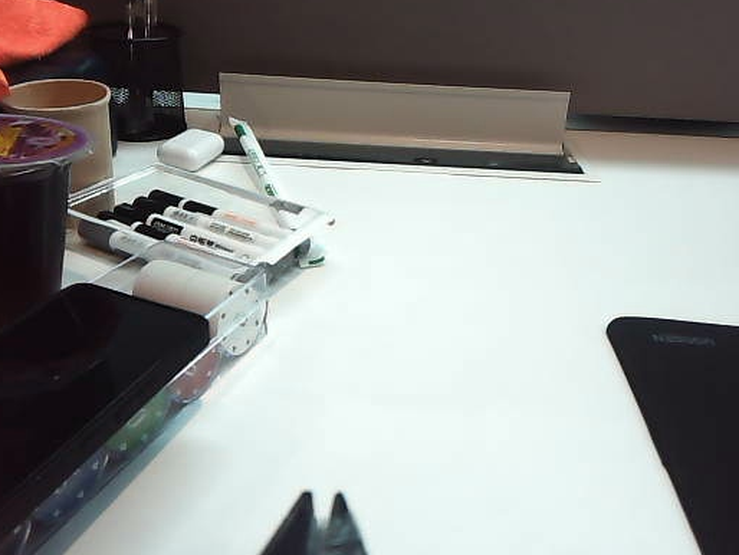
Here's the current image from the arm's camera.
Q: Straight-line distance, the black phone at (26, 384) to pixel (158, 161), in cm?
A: 39.0 cm.
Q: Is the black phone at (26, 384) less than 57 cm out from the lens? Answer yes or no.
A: Yes.
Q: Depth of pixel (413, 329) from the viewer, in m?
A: 0.394 m.
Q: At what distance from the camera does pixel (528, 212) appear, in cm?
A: 54.6 cm.
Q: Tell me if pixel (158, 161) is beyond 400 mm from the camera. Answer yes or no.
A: Yes.
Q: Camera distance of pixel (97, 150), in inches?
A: 18.7 in.
